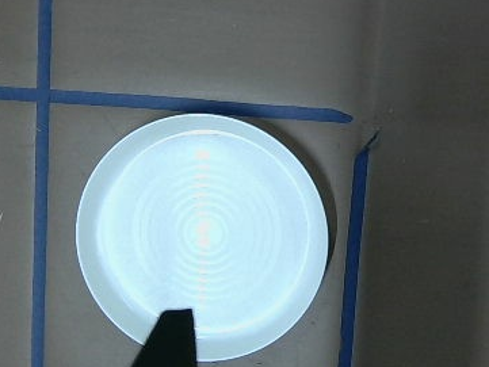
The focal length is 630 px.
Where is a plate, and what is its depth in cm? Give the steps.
Pixel: (202, 217)
Edges: (82, 199), (322, 270)
Size in pixels = √((322 − 82)² + (270 − 199)²) = 250 px
Actual size ≈ 18.1 cm
Depth = focal length × actual size / size in pixels = 630 × 18.1 / 250 = 45.6 cm
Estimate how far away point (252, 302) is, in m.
0.46
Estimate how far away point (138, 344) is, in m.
0.48
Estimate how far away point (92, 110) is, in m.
0.46
